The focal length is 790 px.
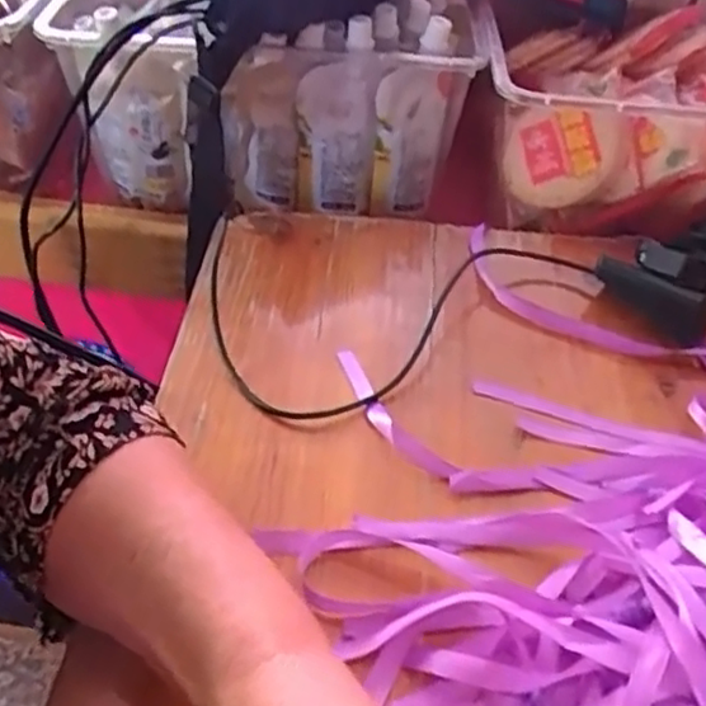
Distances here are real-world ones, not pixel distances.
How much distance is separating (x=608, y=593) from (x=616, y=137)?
35.8cm

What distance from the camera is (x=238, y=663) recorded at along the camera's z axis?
0.680ft

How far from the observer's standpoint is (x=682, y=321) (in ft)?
1.537

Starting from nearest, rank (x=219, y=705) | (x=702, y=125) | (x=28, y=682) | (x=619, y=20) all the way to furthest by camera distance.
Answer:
(x=219, y=705)
(x=702, y=125)
(x=619, y=20)
(x=28, y=682)

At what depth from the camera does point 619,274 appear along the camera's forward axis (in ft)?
1.567

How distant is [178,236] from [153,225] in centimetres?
2.2

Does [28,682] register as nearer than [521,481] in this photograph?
No

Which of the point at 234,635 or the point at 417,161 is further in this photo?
the point at 417,161

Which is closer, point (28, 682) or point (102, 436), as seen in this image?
point (102, 436)

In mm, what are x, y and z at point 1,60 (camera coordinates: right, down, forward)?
(-247, -206, 562)

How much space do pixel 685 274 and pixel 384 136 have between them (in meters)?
0.230

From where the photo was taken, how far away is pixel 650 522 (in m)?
0.361

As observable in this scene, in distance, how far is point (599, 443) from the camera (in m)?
0.405

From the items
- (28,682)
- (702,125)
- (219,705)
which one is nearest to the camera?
(219,705)

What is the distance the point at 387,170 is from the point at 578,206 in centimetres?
13.9

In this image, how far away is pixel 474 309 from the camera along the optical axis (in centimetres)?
50.6

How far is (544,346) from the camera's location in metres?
0.481

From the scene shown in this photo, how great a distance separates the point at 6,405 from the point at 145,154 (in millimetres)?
318

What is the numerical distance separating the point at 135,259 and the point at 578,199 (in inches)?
12.85

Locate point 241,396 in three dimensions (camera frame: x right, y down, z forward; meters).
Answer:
(-0.059, 0.023, 0.422)

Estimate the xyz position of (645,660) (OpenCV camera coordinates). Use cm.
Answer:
(11.0, 11.6, 29.8)

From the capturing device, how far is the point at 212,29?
0.532 meters

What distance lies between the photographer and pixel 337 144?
571 millimetres
